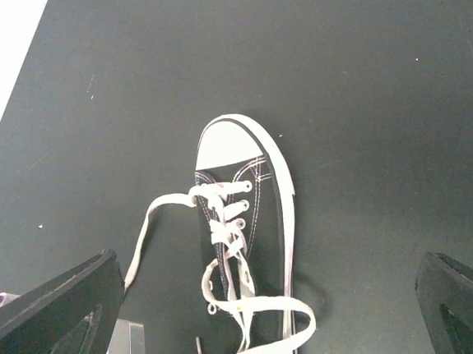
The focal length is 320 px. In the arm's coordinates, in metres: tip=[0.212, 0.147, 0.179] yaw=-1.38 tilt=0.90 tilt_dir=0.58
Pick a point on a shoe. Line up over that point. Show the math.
Shoe: at (242, 194)
Where the gripper would land: (367, 273)
Offset right in the image ≈ -0.094 m
Offset up in the image ≈ 0.066 m
Image right, in the arm's axes = (cos(yaw), sin(yaw)) = (cos(-1.38), sin(-1.38)) = (0.190, -0.982)
Image up, in the arm's axes = (-sin(yaw), cos(yaw)) = (0.982, 0.190)
Move = offset right × image right + offset up × image up = -0.094 × (0.190, -0.982) + 0.066 × (0.982, 0.190) = (0.047, 0.105) m
Goal = tip + move = (0.212, 0.147) + (0.047, 0.105) = (0.259, 0.252) m
Distance to move = √(0.047² + 0.105²) = 0.115 m
Lined up before moving (within 0.02 m)? 0.115 ≥ 0.02, so no
